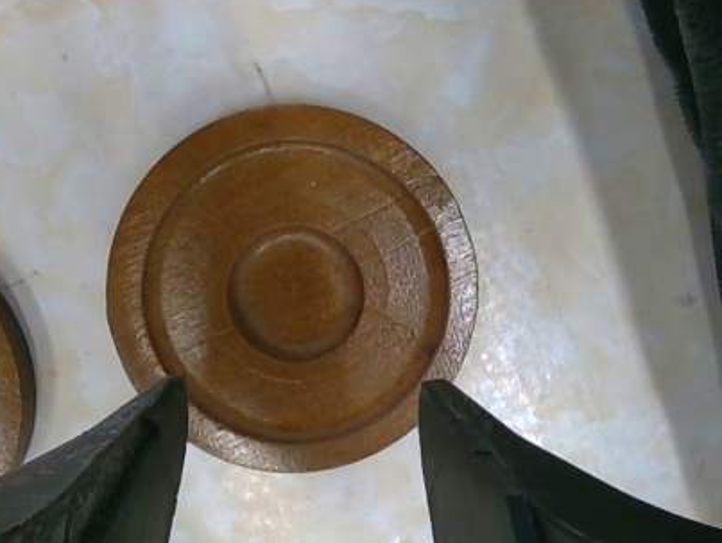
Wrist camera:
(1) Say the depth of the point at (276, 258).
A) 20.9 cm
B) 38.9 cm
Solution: A) 20.9 cm
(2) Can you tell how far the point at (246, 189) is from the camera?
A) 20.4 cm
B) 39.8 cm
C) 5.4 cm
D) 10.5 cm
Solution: A) 20.4 cm
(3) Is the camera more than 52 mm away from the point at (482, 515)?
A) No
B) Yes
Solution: B) Yes
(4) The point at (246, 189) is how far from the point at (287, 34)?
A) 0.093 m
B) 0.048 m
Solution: B) 0.048 m
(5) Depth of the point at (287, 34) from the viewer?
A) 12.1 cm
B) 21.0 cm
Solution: B) 21.0 cm
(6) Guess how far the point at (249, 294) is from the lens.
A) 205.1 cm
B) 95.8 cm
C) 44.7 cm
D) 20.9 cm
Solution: D) 20.9 cm
